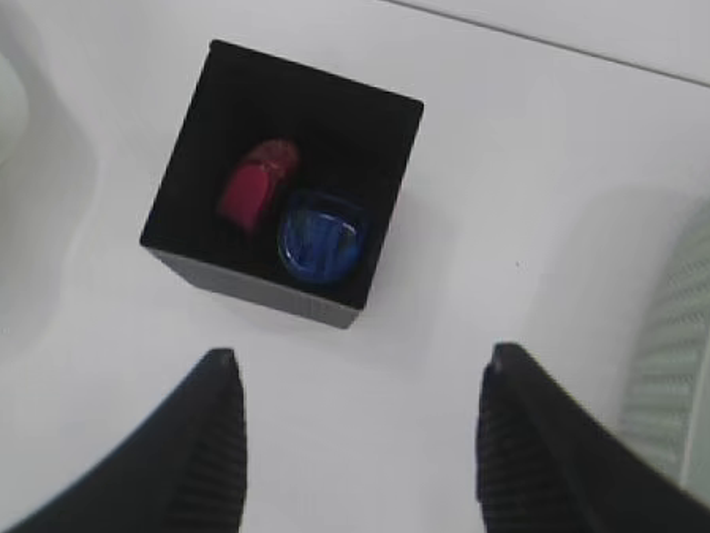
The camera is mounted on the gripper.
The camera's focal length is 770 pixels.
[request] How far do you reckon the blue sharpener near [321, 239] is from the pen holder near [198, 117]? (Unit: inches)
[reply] About 3.5 in
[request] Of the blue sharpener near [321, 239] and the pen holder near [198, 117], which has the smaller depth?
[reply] The pen holder
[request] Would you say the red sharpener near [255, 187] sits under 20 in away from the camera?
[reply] Yes
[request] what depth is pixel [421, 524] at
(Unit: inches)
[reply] About 13.0 in
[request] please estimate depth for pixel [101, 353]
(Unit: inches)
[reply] About 13.0 in
